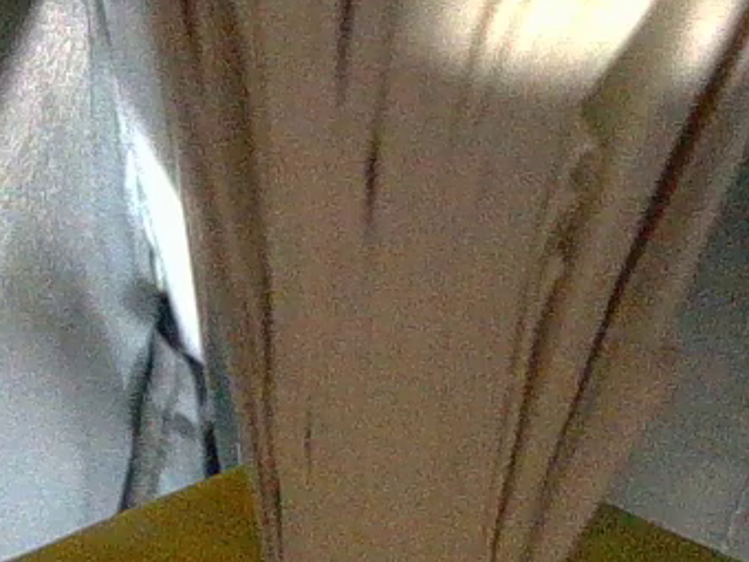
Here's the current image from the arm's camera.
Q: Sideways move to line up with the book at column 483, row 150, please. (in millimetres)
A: From here, 6 millimetres to the right.
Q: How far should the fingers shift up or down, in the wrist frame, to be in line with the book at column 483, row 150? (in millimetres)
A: You need 50 millimetres up.
